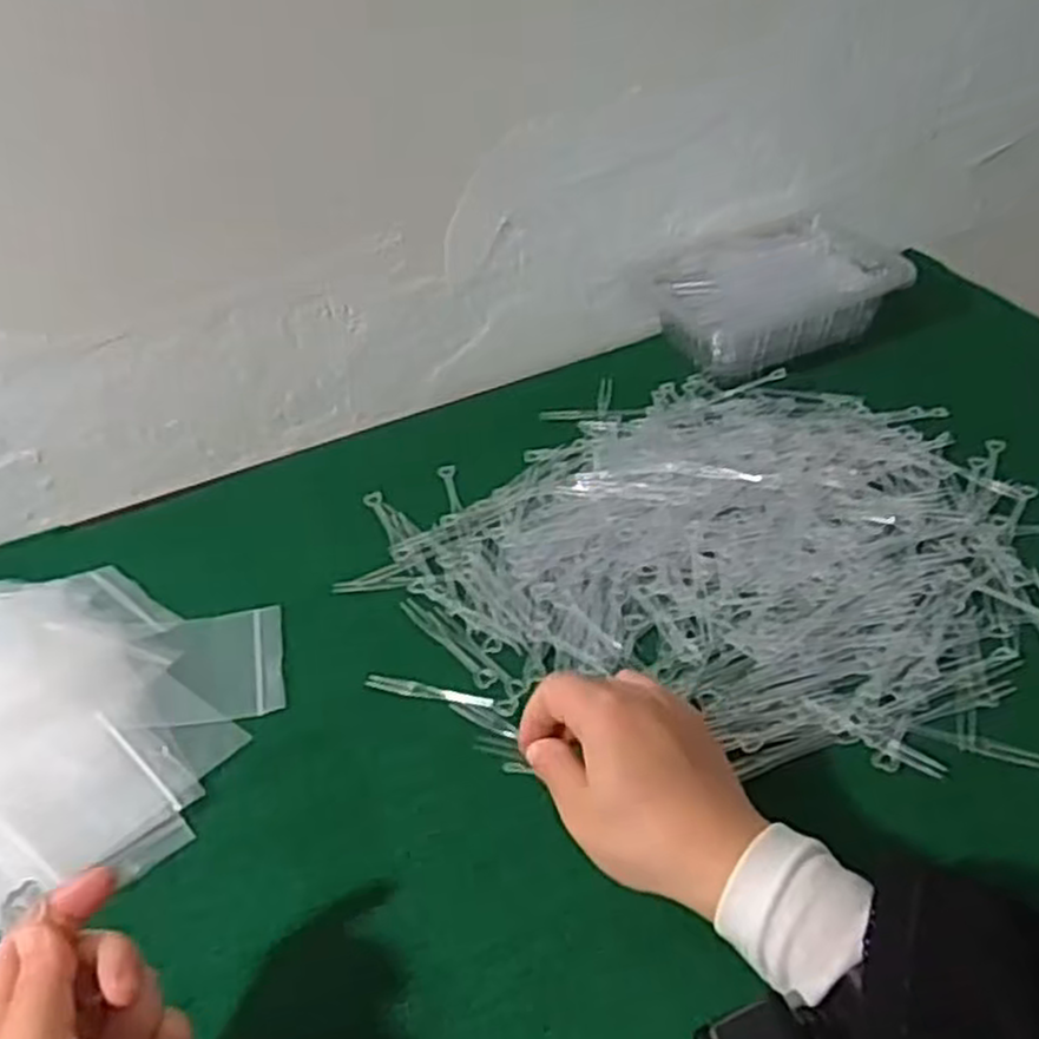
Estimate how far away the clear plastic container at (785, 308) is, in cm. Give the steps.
Edges: (672, 341), (904, 256)
Real size ≈ 18.7 cm
Size in pixels = √((904 - 672)² + (341 - 256)²) = 247 px
Focal length ≈ 950 px
Depth = focal length · real size / size in pixels = 950 · 18.7 / 247 = 71.9 cm
